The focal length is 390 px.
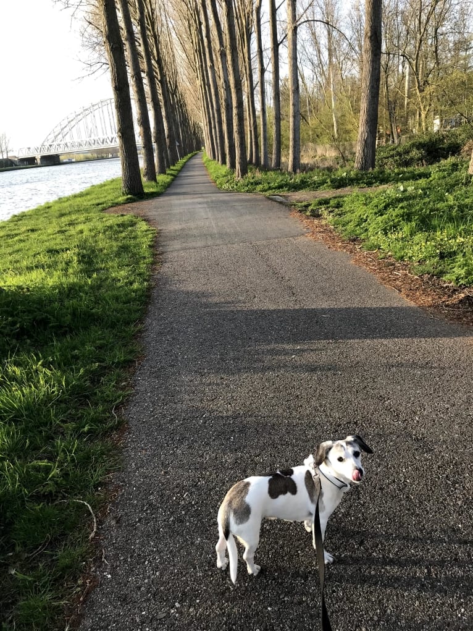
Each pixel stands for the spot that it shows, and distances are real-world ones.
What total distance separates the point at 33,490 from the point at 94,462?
428 millimetres

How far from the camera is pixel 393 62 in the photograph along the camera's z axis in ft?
97.4

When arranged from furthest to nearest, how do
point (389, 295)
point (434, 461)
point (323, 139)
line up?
point (323, 139)
point (389, 295)
point (434, 461)

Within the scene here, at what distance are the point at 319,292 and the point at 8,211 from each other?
20.6 meters

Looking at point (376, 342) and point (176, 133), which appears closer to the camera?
point (376, 342)

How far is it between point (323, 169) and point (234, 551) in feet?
62.5

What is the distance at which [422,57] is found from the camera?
82.7 feet

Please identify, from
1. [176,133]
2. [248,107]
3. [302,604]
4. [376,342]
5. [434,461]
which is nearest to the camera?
[302,604]

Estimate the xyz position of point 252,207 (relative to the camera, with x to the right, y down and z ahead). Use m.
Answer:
(0.51, -3.46, 12.64)

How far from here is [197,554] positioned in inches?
87.4

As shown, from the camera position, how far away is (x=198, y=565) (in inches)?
85.0

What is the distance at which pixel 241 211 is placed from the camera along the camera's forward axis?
40.6 feet

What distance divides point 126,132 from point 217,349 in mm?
13437

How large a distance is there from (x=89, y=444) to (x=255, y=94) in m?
33.4

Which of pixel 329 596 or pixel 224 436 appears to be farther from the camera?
pixel 224 436

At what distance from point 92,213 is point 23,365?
437 inches

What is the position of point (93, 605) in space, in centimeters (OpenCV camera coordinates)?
(-73, 148, 201)

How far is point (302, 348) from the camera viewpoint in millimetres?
4336

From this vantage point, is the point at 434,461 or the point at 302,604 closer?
the point at 302,604

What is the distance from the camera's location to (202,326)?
5074 millimetres

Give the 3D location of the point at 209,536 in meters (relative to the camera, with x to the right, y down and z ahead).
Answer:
(-0.16, 1.31, 2.33)

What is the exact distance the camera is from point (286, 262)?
732 cm

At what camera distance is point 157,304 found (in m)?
5.99
